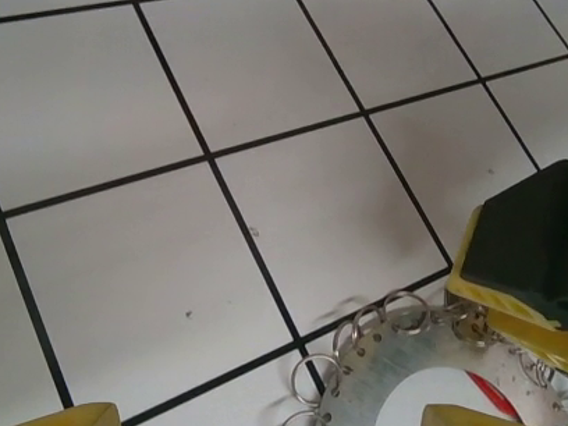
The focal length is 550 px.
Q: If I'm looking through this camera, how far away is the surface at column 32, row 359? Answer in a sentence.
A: From the viewpoint of this photo, the surface at column 32, row 359 is 20.9 centimeters away.
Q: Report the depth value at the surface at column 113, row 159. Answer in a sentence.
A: The picture puts the surface at column 113, row 159 at a depth of 25.5 centimeters.
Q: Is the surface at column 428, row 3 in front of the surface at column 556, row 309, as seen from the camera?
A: no
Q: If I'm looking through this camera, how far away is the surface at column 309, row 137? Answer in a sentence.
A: The z-distance from the camera to the surface at column 309, row 137 is 29.9 centimeters.
